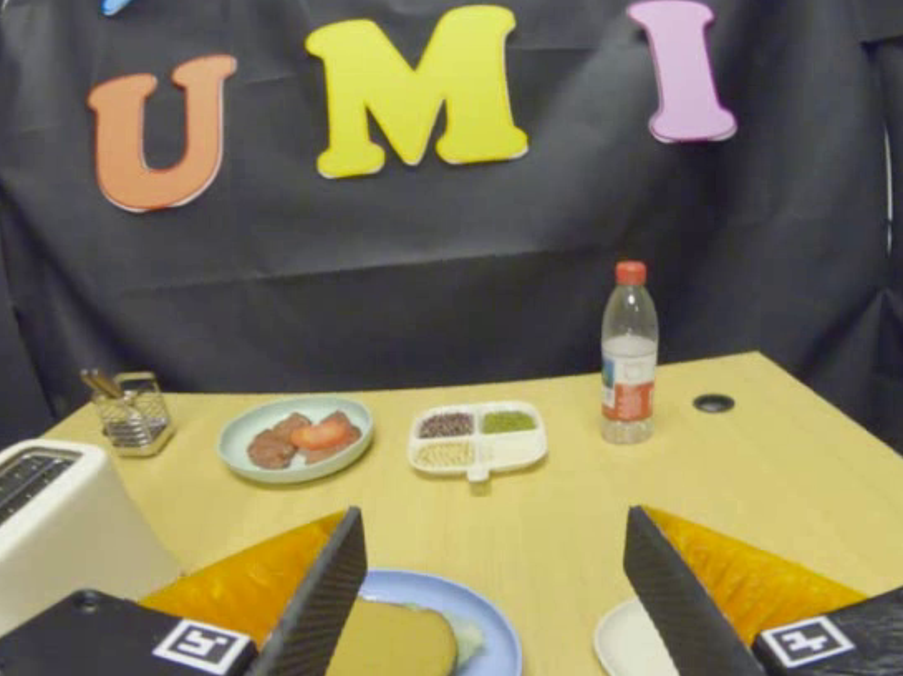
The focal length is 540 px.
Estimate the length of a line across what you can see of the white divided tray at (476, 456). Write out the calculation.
Real size ~ 16.0 cm
Opposite edges: (409, 447), (546, 437)
Size in pixels = sqrt((546 - 409)**2 + (447 - 437)**2) = 137 px
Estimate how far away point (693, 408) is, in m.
0.635
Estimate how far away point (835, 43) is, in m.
0.810
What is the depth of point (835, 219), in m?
0.901
